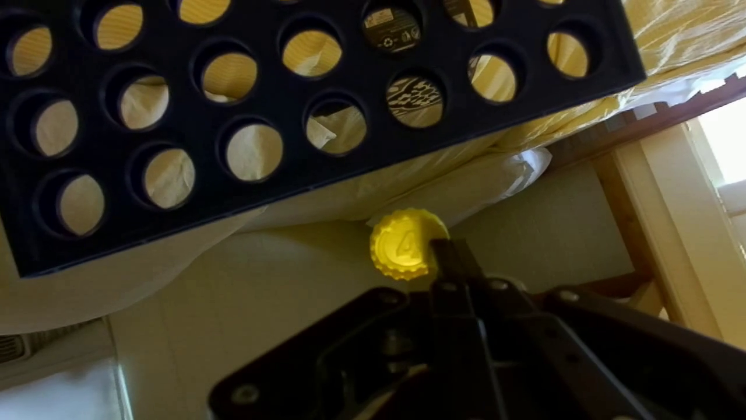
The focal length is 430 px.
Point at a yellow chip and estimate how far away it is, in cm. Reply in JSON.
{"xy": [403, 245], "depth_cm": 17.2}
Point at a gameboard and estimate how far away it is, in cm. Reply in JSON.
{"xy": [283, 102], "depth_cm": 17.0}
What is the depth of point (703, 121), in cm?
145.7
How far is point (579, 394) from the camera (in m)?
0.076
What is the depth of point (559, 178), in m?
1.713
